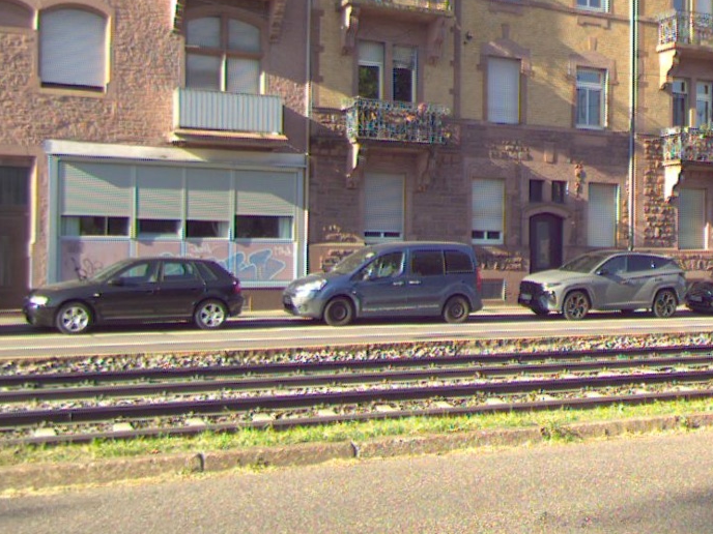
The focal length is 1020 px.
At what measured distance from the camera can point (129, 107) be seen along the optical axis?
2554 cm

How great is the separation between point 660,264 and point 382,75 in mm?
8854

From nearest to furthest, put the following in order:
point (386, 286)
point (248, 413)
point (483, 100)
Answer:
1. point (248, 413)
2. point (386, 286)
3. point (483, 100)

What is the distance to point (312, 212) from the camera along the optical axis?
27039mm

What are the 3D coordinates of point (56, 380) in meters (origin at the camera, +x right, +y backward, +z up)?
(-3.08, -11.58, -1.14)

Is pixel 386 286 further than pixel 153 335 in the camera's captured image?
Yes

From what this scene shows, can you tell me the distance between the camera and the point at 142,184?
25662mm

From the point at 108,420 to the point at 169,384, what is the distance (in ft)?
6.58

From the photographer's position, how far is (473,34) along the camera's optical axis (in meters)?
28.5

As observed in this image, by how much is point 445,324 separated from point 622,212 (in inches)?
509

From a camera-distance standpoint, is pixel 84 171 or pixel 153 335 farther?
pixel 84 171

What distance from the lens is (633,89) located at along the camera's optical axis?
98.8 feet

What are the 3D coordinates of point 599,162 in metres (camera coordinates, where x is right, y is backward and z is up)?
(7.32, -30.01, 3.01)

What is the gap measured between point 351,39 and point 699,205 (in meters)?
12.3

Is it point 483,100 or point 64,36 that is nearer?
point 64,36

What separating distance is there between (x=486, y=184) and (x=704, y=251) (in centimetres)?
779

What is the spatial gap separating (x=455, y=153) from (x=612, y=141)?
5286 millimetres

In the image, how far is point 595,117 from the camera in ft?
98.9

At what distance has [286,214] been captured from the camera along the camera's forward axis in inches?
1064

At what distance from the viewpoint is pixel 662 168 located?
99.6 feet

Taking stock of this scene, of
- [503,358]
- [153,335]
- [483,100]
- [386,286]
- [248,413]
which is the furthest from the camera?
[483,100]

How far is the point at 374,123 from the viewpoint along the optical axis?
27.4 m

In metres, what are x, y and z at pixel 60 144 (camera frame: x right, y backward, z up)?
(-6.61, -24.95, 2.72)
